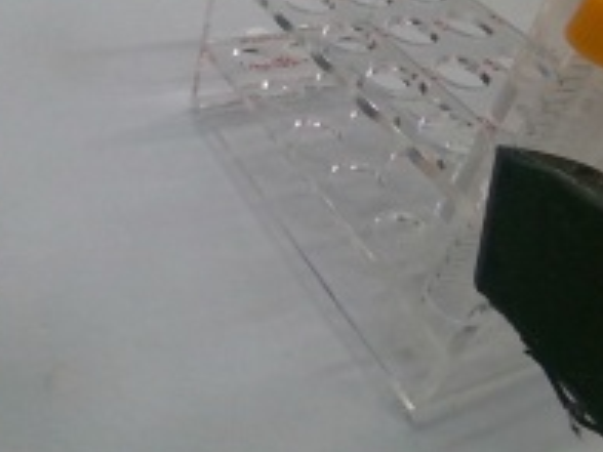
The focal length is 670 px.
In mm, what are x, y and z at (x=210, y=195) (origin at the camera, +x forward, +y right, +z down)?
(245, -34, -11)

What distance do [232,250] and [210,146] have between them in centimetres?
5.6

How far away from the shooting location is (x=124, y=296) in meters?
0.203

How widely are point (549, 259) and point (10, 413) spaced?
0.451 feet

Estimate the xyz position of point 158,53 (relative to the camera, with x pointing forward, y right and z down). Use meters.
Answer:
(0.302, -0.066, -0.081)

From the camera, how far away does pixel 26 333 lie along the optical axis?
185 mm

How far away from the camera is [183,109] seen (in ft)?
0.911

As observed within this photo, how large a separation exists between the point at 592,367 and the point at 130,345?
0.441ft

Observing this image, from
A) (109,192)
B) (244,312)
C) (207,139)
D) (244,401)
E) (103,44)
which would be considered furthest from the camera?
(103,44)

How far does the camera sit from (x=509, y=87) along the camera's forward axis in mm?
185

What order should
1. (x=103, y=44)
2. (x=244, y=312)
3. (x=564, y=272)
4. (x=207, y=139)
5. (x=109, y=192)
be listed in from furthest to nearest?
(x=103, y=44)
(x=207, y=139)
(x=109, y=192)
(x=244, y=312)
(x=564, y=272)

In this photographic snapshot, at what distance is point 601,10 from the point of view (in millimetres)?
132

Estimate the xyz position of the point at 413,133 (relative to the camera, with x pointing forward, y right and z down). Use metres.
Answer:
(0.180, 0.028, -0.024)

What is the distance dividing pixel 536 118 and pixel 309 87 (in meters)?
0.122

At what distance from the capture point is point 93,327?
19.2 centimetres

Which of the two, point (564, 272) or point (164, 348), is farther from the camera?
point (164, 348)

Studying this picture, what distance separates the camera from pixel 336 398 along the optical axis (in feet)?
0.657

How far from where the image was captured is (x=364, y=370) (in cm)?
21.0

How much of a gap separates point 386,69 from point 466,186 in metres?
0.051

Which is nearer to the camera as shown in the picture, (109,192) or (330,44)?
(330,44)

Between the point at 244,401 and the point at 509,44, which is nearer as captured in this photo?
the point at 244,401

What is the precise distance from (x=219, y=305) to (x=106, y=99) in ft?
0.367

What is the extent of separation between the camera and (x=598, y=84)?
157 millimetres
